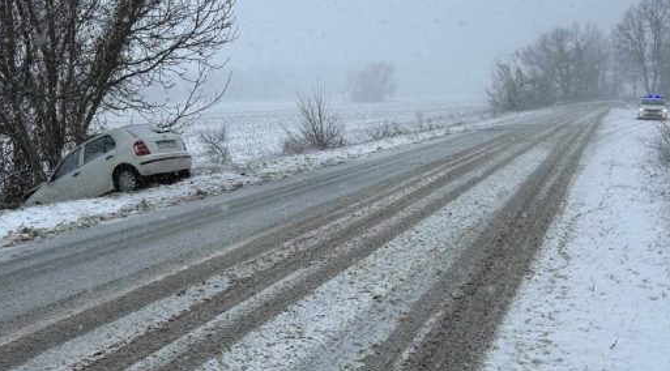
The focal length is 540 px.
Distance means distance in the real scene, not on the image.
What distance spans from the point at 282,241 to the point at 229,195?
4370mm

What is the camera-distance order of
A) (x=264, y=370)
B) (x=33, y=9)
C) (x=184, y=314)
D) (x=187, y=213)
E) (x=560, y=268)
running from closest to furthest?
(x=264, y=370) < (x=184, y=314) < (x=560, y=268) < (x=187, y=213) < (x=33, y=9)

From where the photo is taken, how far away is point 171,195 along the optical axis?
1048 cm

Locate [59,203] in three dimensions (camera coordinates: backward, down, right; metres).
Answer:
(-10.00, 0.33, -5.15)

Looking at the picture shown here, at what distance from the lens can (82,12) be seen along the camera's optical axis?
12293 mm

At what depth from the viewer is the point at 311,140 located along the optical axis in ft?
69.1

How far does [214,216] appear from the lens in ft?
27.0

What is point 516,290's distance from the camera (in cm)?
466

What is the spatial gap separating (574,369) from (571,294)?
53.6 inches

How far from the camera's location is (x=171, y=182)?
1210 centimetres

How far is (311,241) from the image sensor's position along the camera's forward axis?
6358 mm

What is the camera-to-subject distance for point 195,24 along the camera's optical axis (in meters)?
13.2

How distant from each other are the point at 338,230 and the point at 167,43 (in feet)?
28.8

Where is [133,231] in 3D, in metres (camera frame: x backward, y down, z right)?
(-7.35, 0.63, -2.76)

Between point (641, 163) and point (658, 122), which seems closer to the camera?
point (641, 163)

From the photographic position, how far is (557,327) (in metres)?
3.91

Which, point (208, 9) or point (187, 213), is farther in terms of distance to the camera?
point (208, 9)

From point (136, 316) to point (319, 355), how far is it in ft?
5.13

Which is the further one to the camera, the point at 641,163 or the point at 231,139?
the point at 231,139

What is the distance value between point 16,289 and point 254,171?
901cm

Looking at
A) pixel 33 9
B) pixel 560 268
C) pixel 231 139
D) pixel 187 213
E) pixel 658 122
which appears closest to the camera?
pixel 560 268

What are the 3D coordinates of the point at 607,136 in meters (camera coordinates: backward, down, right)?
(-20.68, -1.88, 10.42)

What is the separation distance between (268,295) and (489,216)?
406 centimetres
